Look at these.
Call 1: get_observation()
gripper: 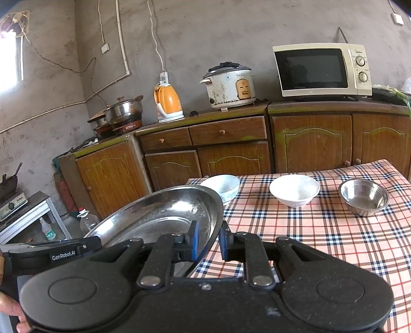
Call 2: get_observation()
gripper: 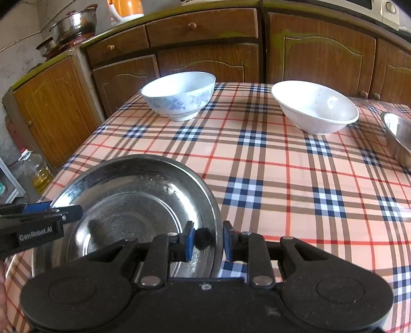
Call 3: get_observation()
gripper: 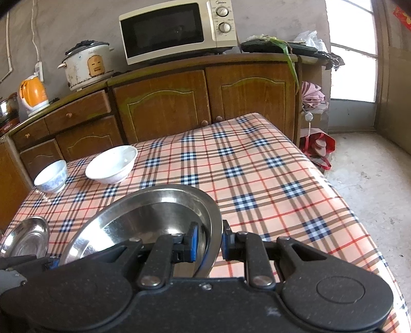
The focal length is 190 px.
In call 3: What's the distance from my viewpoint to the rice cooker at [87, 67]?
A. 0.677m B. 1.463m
A. 0.677m
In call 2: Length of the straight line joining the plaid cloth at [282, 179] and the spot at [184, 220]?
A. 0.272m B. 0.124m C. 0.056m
B. 0.124m
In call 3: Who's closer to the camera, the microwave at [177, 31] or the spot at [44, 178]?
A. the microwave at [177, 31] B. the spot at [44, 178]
B. the spot at [44, 178]
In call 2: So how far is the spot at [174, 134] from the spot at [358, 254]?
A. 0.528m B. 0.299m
B. 0.299m
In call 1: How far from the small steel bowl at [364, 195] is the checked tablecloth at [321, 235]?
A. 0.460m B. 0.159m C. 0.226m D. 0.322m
C. 0.226m
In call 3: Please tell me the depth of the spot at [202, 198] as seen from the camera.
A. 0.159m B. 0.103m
A. 0.159m
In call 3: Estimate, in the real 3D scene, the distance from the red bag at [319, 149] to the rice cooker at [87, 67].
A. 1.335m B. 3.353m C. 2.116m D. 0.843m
A. 1.335m
